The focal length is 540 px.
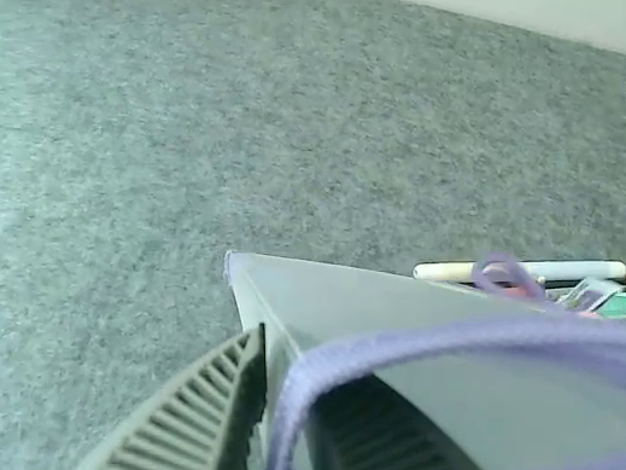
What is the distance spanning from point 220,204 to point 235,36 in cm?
15.7

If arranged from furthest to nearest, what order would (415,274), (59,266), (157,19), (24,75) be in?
(157,19) → (24,75) → (415,274) → (59,266)

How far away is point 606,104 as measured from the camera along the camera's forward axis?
453 millimetres

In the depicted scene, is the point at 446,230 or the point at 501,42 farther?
the point at 501,42

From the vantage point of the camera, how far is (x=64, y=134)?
0.34 metres

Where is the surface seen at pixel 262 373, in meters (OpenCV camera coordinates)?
(-0.011, 0.031, 0.121)

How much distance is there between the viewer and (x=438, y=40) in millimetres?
460

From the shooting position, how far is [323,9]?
0.46 meters

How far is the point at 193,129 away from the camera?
362 millimetres

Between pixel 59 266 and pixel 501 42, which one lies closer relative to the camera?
pixel 59 266

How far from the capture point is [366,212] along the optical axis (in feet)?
1.14

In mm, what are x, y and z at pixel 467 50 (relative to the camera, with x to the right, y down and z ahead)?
(128, -153, 460)

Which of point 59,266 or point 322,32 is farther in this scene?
point 322,32

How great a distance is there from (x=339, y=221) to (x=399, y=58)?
0.566 ft

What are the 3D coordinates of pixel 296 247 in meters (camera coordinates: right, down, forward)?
(-0.010, 0.007, 0.325)

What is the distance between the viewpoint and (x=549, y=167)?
400 millimetres

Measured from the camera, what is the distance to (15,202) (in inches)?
12.17

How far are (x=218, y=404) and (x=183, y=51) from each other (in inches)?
13.81

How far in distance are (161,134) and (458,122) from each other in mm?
215

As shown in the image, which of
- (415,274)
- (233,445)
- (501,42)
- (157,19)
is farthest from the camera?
(501,42)

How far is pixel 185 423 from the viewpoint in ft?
0.30

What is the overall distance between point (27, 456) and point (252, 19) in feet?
1.11

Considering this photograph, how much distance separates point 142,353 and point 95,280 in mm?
49
